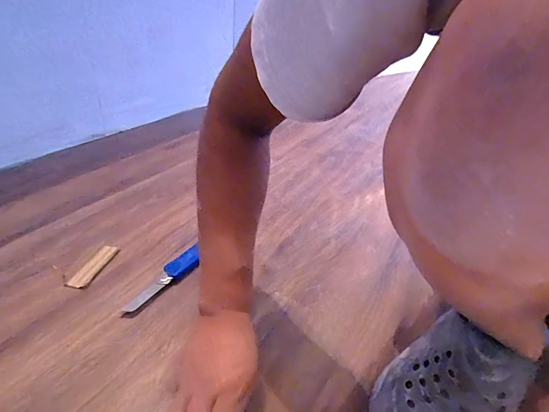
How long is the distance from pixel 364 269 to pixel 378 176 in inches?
14.16

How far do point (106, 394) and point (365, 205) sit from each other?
0.599m

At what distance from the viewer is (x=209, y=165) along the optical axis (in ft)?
1.328

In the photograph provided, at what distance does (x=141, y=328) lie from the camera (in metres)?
0.476

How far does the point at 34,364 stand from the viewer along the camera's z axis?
41.6 cm

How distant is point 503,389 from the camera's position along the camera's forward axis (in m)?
0.365

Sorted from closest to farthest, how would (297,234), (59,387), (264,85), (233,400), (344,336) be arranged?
(264,85) < (233,400) < (59,387) < (344,336) < (297,234)

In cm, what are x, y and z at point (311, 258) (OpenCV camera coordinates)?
(6.6, 9.4, 62.5)

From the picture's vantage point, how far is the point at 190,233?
2.147 feet

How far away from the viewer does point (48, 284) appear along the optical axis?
0.515 meters

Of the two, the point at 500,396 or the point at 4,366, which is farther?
the point at 4,366

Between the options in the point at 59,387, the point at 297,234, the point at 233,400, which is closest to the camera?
the point at 233,400

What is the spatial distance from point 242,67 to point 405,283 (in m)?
0.438

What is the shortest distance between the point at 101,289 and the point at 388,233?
52.9 centimetres

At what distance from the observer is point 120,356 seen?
439 mm

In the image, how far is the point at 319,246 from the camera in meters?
0.654

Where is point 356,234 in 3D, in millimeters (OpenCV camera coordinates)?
(164, 57, 700)

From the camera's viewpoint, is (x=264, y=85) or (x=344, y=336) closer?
(x=264, y=85)

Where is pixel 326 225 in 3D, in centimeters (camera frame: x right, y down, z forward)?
(10.6, 4.0, 71.1)

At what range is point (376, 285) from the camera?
0.583m

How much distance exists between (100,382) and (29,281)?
0.217 meters

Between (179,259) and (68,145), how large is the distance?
54.2 centimetres

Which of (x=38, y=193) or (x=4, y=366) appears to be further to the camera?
(x=38, y=193)
